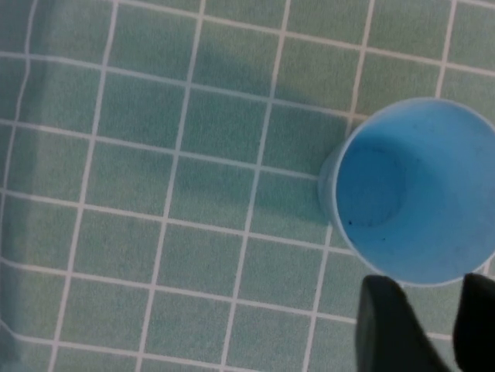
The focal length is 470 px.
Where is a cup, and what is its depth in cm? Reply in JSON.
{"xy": [406, 189], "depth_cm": 27.6}
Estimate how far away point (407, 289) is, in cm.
28.1
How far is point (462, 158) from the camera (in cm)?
21.9
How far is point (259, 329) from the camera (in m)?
0.277
